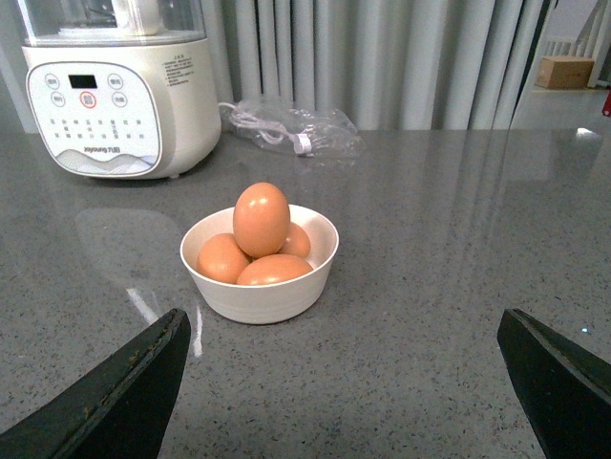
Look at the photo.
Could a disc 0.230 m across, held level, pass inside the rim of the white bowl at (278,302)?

no

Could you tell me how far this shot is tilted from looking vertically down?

60 degrees

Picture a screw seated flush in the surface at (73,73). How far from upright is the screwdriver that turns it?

90 degrees

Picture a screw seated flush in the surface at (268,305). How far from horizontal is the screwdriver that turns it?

16 degrees

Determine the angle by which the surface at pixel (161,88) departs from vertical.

7 degrees

